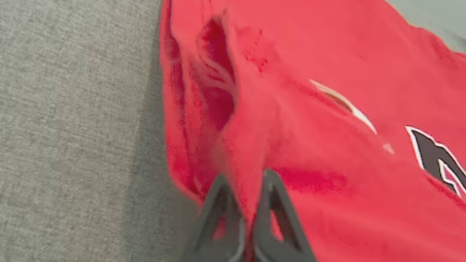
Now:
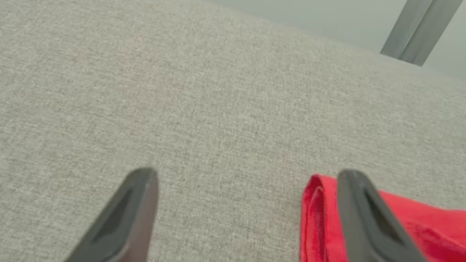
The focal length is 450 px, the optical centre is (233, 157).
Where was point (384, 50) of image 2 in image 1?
out of view
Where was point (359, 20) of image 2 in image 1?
out of view
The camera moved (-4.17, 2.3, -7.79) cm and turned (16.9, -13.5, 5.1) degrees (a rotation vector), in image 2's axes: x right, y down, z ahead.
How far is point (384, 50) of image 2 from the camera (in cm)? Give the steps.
Match in image 1: out of view, so can't triangulate
Depth ≈ 72.8 cm
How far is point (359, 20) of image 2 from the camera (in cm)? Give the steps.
Match in image 1: out of view, so can't triangulate
Depth ≈ 70.3 cm
